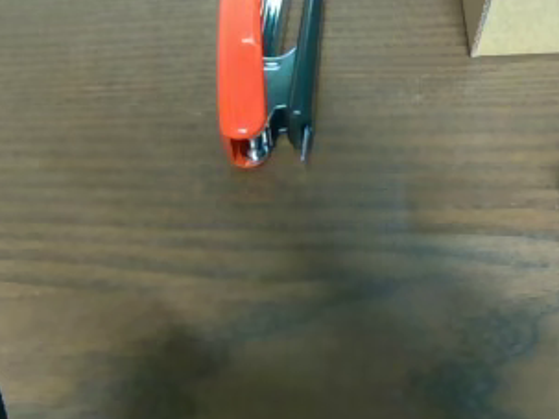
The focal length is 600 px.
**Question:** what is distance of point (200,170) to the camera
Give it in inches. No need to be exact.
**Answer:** 8

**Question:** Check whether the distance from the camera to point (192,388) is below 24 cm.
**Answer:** yes

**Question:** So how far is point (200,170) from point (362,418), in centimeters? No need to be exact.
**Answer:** 10

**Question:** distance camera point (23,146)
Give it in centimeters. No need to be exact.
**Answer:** 22

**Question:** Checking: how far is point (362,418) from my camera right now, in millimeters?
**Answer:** 167

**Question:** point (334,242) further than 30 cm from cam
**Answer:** no

